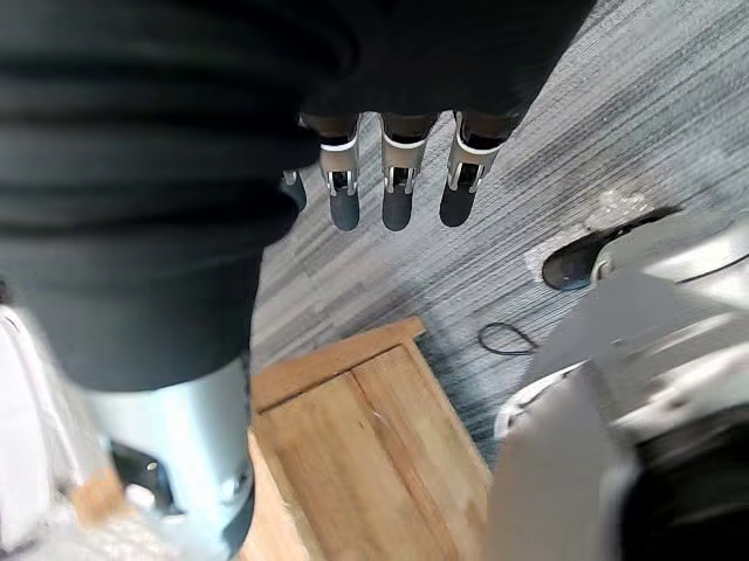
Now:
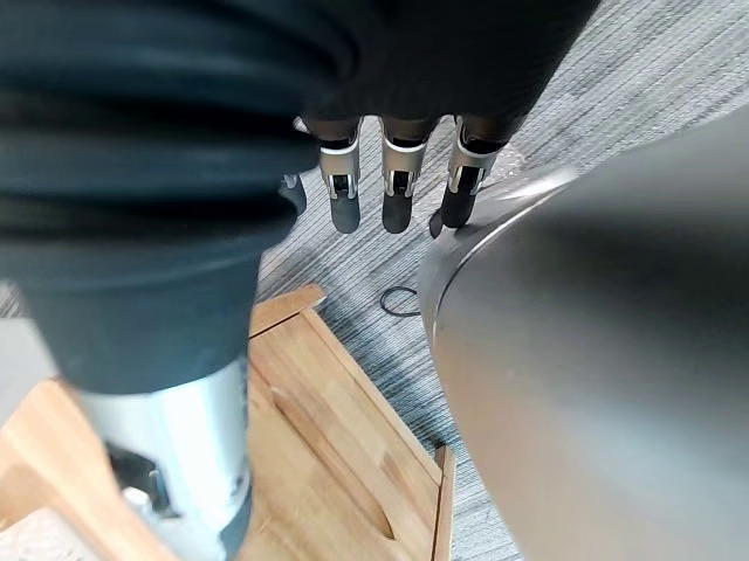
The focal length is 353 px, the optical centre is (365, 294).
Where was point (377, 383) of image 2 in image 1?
[465, 424]
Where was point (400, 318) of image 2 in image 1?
[499, 361]
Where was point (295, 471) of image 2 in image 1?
[389, 498]
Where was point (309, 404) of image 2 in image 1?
[404, 435]
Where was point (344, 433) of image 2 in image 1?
[434, 469]
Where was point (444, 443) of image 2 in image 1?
hidden
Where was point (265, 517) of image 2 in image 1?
[359, 535]
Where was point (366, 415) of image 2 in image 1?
[455, 456]
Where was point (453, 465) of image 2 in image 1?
hidden
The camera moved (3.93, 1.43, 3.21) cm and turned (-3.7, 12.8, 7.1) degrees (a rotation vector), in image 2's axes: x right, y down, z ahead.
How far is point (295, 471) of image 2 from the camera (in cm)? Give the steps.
Match in image 1: (389, 498)
Lens distortion: small
Without the rotation = (389, 498) rotated by (3.7, -12.8, -7.1) degrees = (333, 469)
Parallax in x = 333 - 295 = 38 px
Pixels from centre = 333 - 365 = -32 px
Depth = (focal length × move right - pixels from centre × move ahead) / parallax = (353 × 3.93 - (-32) × 3.21) / 38 = (1387.29 - (-102.72)) / 38 = 1490.01 / 38 = 39.2 cm
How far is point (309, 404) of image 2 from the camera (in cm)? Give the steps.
Match in image 1: (404, 435)
Lens distortion: small
Without the rotation = (404, 435) rotated by (3.7, -12.8, -7.1) degrees = (340, 408)
Parallax in x = 340 - 309 = 31 px
Pixels from centre = 340 - 365 = -25 px
Depth = (focal length × move right - pixels from centre × move ahead) / parallax = (353 × 3.93 - (-25) × 3.21) / 31 = (1387.29 - (-80.25)) / 31 = 1467.54 / 31 = 47.3 cm
